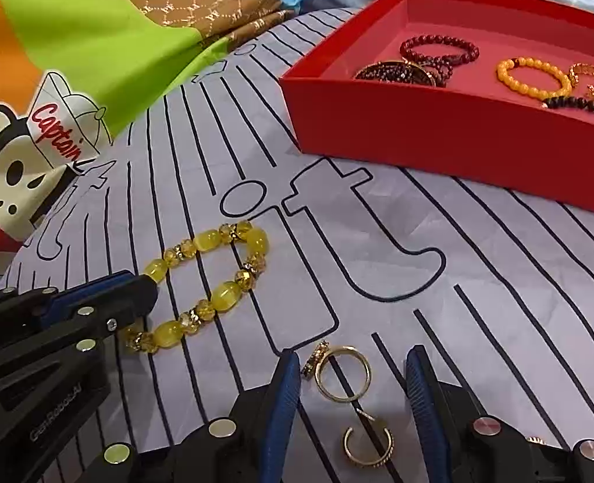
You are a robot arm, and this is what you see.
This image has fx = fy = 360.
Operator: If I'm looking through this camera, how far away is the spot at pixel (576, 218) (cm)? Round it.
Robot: 13 centimetres
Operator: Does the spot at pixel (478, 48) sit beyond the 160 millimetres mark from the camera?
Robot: yes
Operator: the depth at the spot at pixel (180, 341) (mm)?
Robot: 150 millimetres
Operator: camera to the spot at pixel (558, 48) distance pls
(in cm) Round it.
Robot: 24 centimetres
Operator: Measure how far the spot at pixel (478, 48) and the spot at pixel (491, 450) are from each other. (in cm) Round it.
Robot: 31 centimetres
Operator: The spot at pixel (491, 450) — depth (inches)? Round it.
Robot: 2 inches
